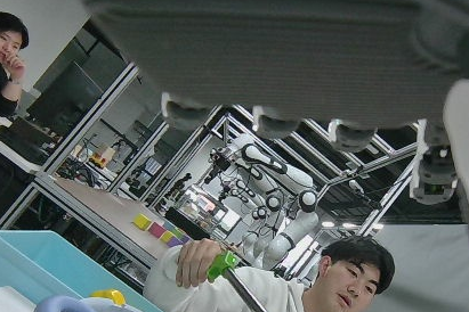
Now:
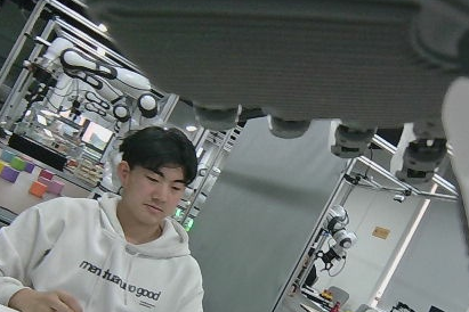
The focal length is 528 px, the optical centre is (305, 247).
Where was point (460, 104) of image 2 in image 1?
on the gripper
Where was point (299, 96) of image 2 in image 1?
on the gripper
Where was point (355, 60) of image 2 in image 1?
on the gripper
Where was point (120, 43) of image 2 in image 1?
on the gripper
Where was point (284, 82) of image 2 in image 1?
on the gripper
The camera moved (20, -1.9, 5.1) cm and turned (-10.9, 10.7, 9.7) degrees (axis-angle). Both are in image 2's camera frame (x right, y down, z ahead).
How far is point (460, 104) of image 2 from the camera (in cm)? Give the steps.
Match in image 1: it moves with the camera, so can't triangulate
Depth ≈ 8.1 cm
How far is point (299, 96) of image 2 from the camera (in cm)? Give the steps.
Match in image 1: it moves with the camera, so can't triangulate
Depth ≈ 10.1 cm
